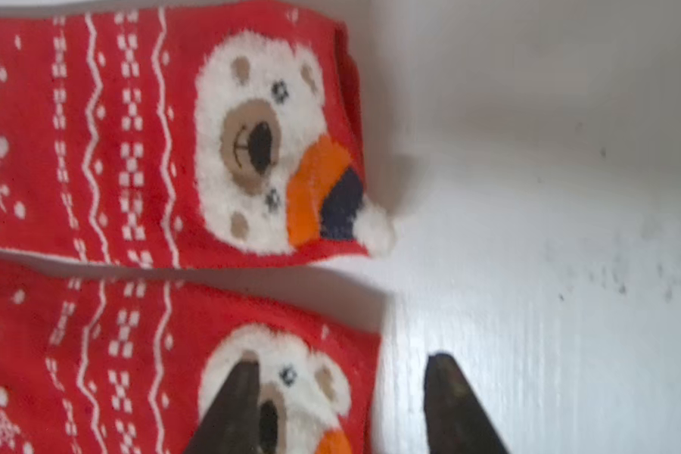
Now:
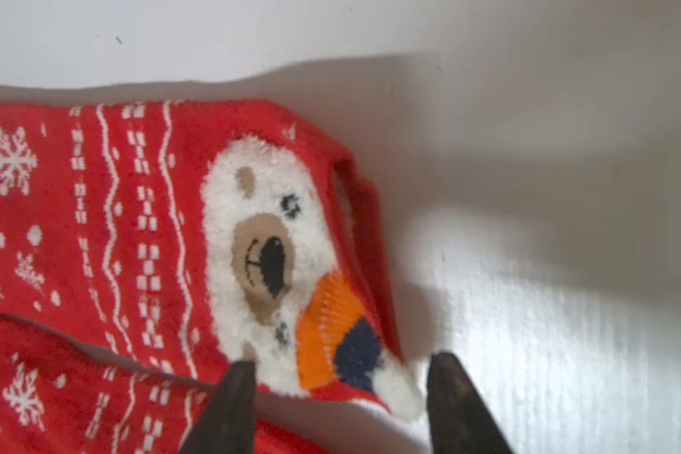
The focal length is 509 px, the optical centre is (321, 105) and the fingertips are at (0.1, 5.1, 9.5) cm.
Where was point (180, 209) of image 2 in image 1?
[170, 105]
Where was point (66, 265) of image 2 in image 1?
[36, 174]
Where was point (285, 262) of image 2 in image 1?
[272, 142]
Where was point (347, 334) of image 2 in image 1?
[333, 187]
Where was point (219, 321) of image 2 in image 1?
[206, 202]
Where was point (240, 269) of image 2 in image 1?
[228, 154]
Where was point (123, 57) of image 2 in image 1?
out of view
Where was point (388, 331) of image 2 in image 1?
[367, 181]
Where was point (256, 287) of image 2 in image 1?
[243, 168]
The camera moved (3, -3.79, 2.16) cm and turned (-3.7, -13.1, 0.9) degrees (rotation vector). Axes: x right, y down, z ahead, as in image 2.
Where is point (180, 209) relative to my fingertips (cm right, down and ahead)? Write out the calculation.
In image 1: (170, 105)
Lens distortion: small
With the camera's turn undone = (170, 105) rotated by (3.7, 13.1, -0.9) degrees = (290, 74)
Disparity in y = 74 - 209 = -135 px
Pixels from centre = 74 - 105 = -31 px
Depth = (focal length · move down - pixels from centre · move ahead) / disparity = (509 · (-3.79) - (-31) · 2.16) / (-135) = (-1929.11 - (-66.96)) / (-135) = -1862.15 / (-135) = 13.8 cm
Right of the camera ≈ -3.8 cm
Down from the camera ≈ 2.6 cm
From the fingertips = (right, down, depth) - fingertips = (-3.8, 2.6, 13.8) - (0.1, 5.1, 9.5) = (-3.9, -2.5, 4.3) cm
Between the fingers? no
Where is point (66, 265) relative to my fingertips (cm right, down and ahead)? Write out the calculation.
In image 1: (36, 174)
Lens distortion: small
With the camera's turn undone = (36, 174) rotated by (3.7, 13.1, -0.9) degrees = (176, 139)
Disparity in y = 139 - 265 = -126 px
Pixels from centre = 139 - 105 = 34 px
Depth = (focal length · move down - pixels from centre · move ahead) / disparity = (509 · (-3.79) - 34 · 2.16) / (-126) = (-1929.11 - 73.44) / (-126) = -2002.55 / (-126) = 15.9 cm
Right of the camera ≈ -8.0 cm
Down from the camera ≈ 4.7 cm
From the fingertips = (right, down, depth) - fingertips = (-8.0, 4.7, 15.9) - (0.1, 5.1, 9.5) = (-8.1, -0.4, 6.4) cm
Between the fingers? no
